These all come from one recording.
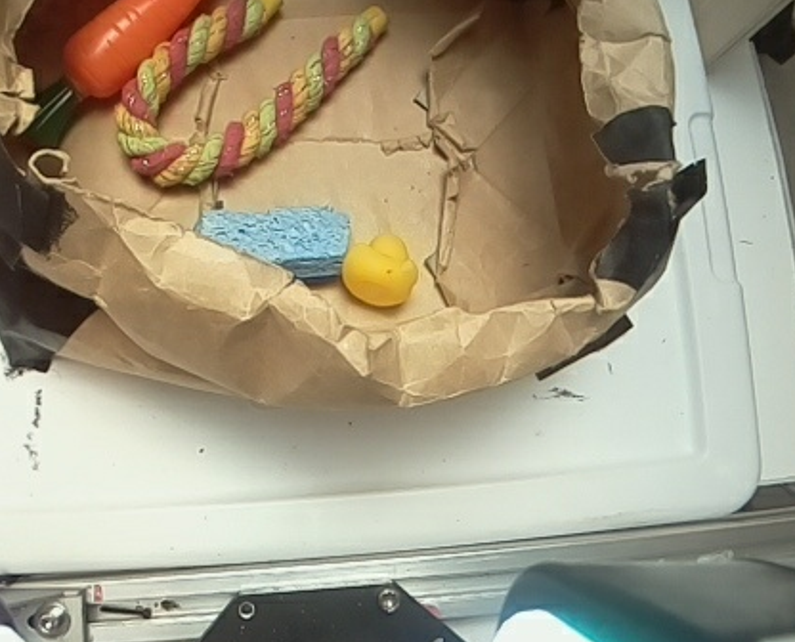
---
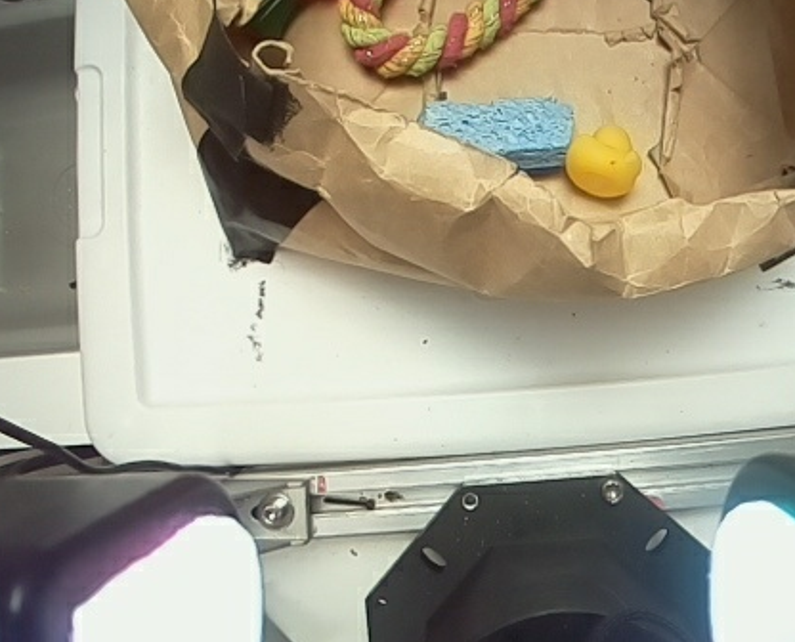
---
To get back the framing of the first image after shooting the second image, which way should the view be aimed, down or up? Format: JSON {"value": "up"}
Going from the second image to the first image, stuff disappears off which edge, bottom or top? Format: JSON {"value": "bottom"}
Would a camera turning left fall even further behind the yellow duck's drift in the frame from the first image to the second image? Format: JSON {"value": "yes"}
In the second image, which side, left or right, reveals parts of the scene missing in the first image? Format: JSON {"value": "left"}
